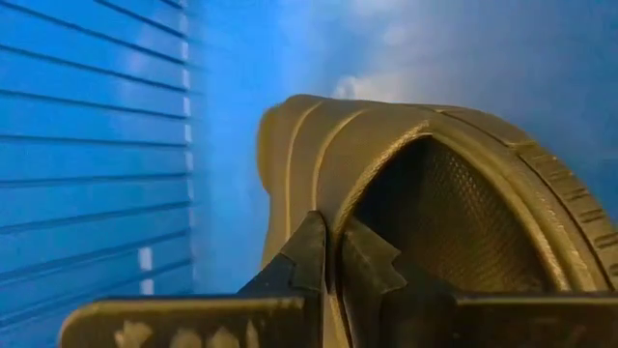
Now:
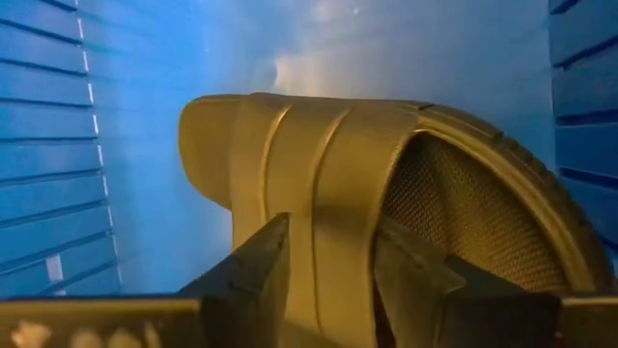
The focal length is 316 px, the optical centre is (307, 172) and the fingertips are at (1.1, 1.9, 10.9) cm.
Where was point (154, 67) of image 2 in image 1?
[244, 83]
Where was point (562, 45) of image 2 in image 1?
out of view
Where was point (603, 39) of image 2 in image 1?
out of view
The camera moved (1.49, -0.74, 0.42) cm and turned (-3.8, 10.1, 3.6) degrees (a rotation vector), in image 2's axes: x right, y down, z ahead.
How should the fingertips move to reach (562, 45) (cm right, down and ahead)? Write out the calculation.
Match in image 1: out of view, so can't triangulate
Estimated depth ≈ 17.1 cm
Right of the camera ≈ 14.1 cm
Down from the camera ≈ -6.9 cm
From the fingertips = (right, down, depth) - fingertips = (14.1, -6.9, 17.1) - (1.1, 1.9, 10.9) = (13.0, -8.8, 6.2) cm
If I closed now, would that point be between the fingertips? no
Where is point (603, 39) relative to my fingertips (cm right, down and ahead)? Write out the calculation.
Match in image 1: out of view, so can't triangulate
Estimated depth ≈ 13.9 cm
Right of the camera ≈ 13.2 cm
Down from the camera ≈ -5.9 cm
From the fingertips = (right, down, depth) - fingertips = (13.2, -5.9, 13.9) - (1.1, 1.9, 10.9) = (12.1, -7.8, 3.0) cm
If I closed now, would that point be between the fingertips? no
